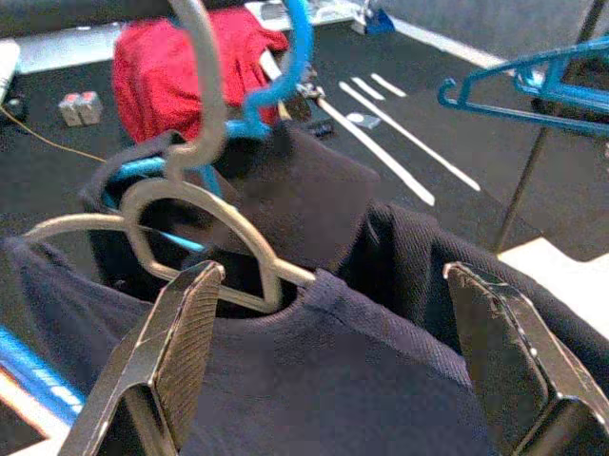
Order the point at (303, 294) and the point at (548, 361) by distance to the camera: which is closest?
I'd say the point at (548, 361).
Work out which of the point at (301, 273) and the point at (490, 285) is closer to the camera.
The point at (490, 285) is in front.
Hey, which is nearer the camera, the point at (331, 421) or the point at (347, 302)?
It looks like the point at (347, 302) is nearer.
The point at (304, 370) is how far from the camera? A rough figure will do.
Depth: 16 cm.
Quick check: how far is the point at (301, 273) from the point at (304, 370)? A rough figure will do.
approx 5 cm
